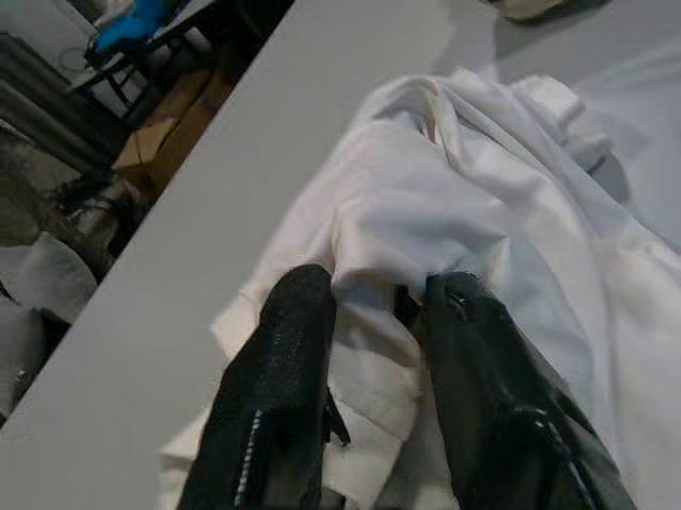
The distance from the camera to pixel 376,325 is 9.5 cm.
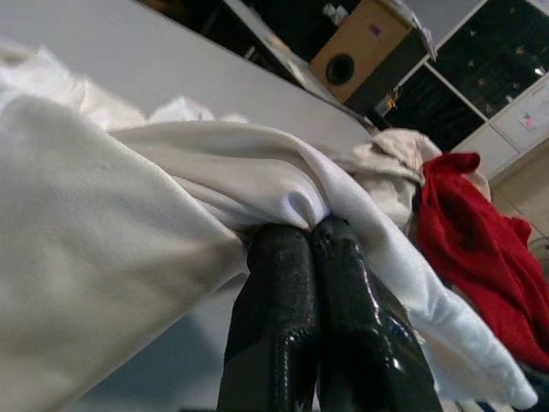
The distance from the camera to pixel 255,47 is 99.4 cm.
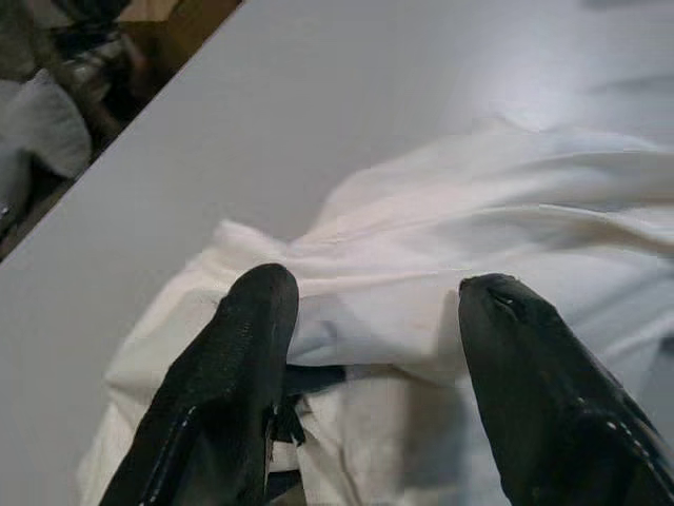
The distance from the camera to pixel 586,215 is 12.9 cm.
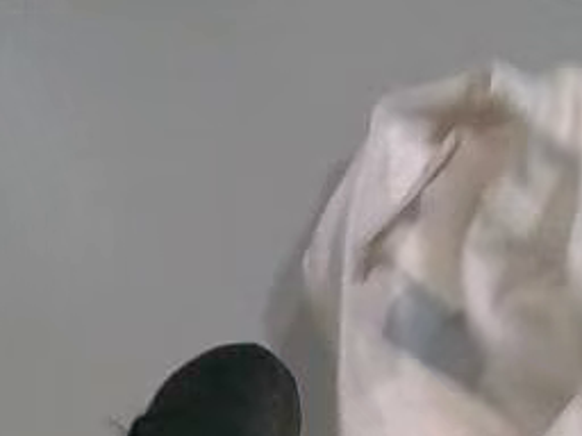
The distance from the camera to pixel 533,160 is 25.9 cm.
